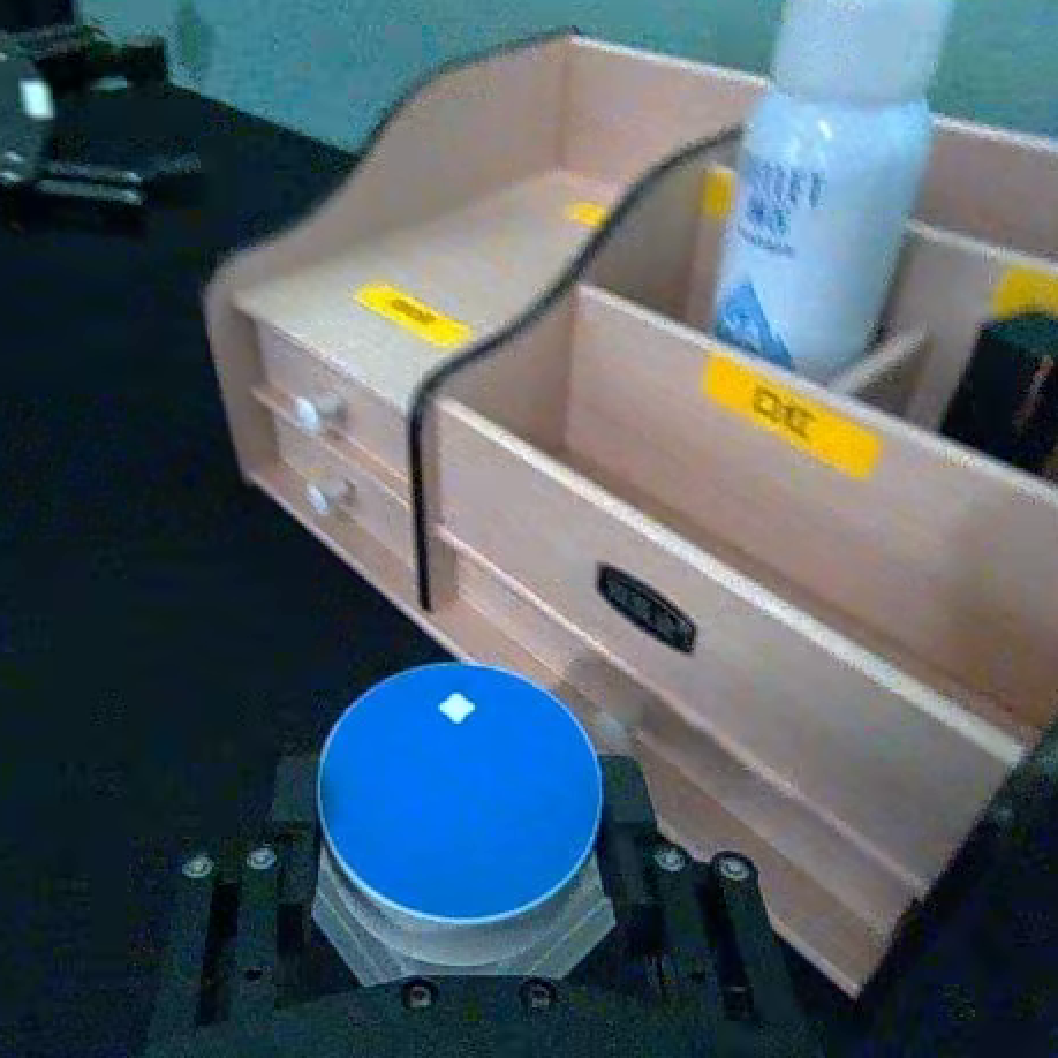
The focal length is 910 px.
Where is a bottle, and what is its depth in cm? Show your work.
Pixel: (833, 157)
Edge pixels: (747, 128), (920, 177)
Span in the image = sqrt((920 - 747)^2 + (177 - 128)^2) = 180 px
Actual span ≈ 4.2 cm
Distance from the camera = focal length * actual span / span in the image = 910 * 4.2 / 180 = 21.2 cm
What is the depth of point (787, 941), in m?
0.222
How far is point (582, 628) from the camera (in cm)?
24.9
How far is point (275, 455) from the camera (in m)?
0.373
